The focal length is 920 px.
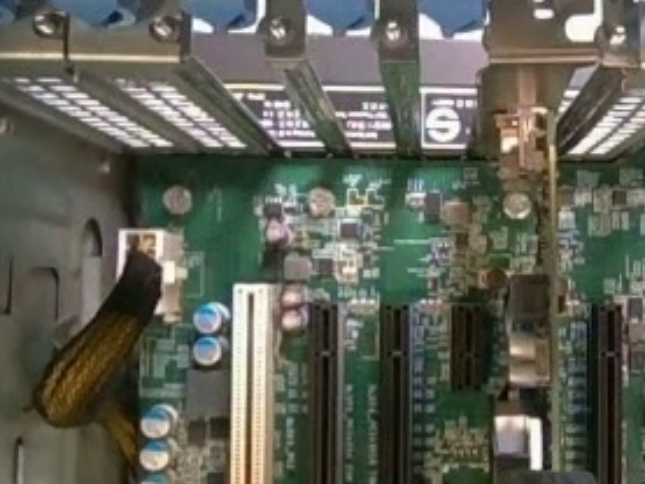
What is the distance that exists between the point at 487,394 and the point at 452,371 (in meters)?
0.014

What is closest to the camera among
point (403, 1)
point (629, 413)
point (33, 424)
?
point (403, 1)

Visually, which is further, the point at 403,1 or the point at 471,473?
the point at 471,473

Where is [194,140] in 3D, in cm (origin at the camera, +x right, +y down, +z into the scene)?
(-3.3, -2.7, 25.6)

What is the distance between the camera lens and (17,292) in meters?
0.224

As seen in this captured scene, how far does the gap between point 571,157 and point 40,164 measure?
144 mm

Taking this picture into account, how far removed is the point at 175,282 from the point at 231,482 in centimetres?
5.9

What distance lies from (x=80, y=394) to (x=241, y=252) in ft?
0.257

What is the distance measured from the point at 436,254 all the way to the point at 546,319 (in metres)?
0.079

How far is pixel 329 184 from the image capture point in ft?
0.913

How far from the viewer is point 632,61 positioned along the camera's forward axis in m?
0.162

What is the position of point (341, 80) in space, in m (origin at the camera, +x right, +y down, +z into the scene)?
(0.004, -0.033, 0.193)

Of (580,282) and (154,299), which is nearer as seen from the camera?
(154,299)

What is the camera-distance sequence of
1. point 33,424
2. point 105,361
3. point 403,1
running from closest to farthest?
point 403,1 → point 105,361 → point 33,424

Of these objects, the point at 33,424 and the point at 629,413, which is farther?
the point at 629,413

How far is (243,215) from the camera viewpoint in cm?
28.0

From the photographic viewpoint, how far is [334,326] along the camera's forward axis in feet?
0.873

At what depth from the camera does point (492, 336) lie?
26.8 centimetres

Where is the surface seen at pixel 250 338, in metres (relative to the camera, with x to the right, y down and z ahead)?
(-0.019, 0.027, 0.265)

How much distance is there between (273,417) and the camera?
27.3 cm

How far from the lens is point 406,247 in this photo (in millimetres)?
274

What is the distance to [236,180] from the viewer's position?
28.1 cm

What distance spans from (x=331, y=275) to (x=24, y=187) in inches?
3.55
